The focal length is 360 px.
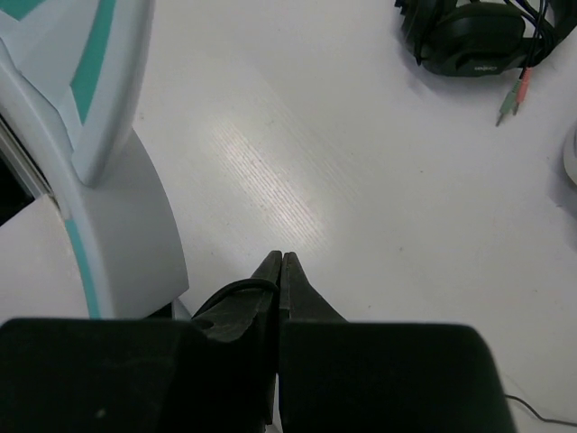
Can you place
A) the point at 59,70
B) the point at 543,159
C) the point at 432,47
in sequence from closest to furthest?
the point at 59,70, the point at 432,47, the point at 543,159

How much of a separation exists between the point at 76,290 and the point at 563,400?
1.512ft

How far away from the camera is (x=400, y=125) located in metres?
0.364

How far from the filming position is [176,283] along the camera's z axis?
10.4cm

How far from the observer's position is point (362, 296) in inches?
13.17

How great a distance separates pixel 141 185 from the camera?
3.71 inches

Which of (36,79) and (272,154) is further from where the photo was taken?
(272,154)

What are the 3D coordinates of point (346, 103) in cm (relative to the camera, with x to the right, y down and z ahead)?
(5.3, -11.6, 37.1)

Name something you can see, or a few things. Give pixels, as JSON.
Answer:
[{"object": "thin black cable", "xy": [236, 288]}]

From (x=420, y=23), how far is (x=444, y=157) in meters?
0.128

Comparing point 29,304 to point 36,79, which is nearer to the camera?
point 36,79

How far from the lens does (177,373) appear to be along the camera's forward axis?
32mm

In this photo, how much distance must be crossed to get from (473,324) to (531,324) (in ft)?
0.172

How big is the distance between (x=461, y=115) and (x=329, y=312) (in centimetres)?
34.7

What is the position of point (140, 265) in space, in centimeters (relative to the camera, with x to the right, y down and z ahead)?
(-4.0, 1.3, 9.0)

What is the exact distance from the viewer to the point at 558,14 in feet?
1.165

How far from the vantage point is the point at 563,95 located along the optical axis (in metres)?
0.362

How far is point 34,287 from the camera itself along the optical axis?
344mm
